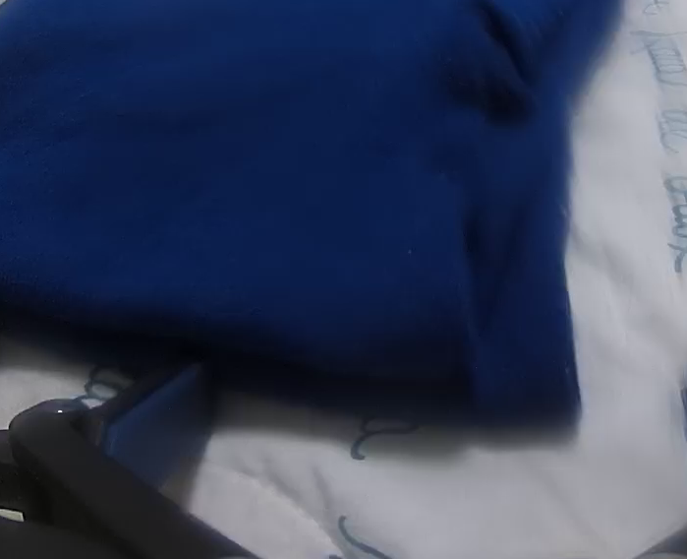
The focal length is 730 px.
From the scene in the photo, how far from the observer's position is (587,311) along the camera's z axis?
154 millimetres

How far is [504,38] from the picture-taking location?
0.176m

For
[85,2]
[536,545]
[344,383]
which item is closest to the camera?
[536,545]

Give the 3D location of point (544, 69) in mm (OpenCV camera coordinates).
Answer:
(52, -55, 180)

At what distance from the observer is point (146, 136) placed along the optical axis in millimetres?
178

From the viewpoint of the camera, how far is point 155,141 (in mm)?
176

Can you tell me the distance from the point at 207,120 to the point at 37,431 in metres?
0.110

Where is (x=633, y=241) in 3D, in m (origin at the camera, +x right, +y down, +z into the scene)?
(0.070, -0.008, 0.167)

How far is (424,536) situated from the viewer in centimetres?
12.4

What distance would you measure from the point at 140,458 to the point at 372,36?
0.128 m

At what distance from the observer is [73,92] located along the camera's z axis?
0.196 m

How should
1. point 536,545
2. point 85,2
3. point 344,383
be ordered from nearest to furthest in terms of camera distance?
point 536,545 < point 344,383 < point 85,2

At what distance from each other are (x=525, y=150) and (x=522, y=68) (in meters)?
0.028

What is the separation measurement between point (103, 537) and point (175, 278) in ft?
0.270

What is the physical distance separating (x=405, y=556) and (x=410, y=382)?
0.105 ft

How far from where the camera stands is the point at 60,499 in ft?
0.248

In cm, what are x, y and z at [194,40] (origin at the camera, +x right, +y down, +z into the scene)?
(-4.5, -6.7, 20.1)

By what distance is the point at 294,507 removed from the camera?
0.130 meters

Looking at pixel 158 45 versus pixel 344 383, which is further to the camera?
pixel 158 45

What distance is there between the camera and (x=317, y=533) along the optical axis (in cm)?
12.6

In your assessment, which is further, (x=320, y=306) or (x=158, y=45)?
(x=158, y=45)

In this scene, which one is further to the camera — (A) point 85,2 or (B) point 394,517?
(A) point 85,2
